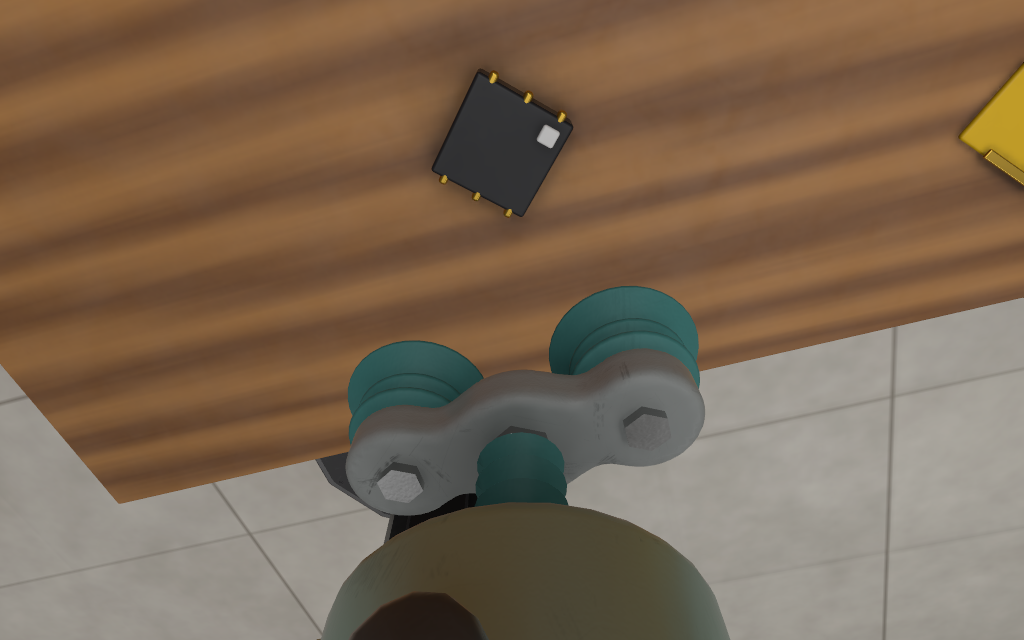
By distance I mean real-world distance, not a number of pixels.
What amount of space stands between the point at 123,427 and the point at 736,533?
1.684 metres

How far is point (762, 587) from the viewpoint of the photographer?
1.841 metres

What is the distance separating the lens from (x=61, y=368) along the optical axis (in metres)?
0.421

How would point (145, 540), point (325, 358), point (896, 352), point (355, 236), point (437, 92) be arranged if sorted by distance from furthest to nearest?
point (145, 540)
point (896, 352)
point (325, 358)
point (355, 236)
point (437, 92)

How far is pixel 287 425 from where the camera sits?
44.7 centimetres

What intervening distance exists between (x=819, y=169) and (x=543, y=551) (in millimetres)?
362

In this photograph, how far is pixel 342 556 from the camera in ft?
5.803

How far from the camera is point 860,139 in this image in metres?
0.344

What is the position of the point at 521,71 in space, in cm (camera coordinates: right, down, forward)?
(0.5, -13.8, 32.6)

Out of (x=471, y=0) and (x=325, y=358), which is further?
(x=325, y=358)

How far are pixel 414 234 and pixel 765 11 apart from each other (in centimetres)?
23.3

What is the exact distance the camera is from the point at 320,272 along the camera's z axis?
0.385 m

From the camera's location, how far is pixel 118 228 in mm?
370

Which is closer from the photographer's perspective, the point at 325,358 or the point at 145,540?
the point at 325,358

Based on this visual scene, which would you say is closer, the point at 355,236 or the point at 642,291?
the point at 642,291

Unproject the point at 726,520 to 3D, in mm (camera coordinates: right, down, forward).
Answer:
(620, 580, 1697)

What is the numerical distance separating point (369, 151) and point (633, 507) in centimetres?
152.9

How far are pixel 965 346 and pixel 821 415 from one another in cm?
36.0

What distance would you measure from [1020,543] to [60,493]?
2.784m

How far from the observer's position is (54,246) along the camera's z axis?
0.376 metres

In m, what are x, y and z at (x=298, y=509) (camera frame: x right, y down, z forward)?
(-0.609, 0.540, 1.673)

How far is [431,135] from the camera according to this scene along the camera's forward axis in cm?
34.3

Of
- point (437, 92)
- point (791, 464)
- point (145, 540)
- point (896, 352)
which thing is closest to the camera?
point (437, 92)
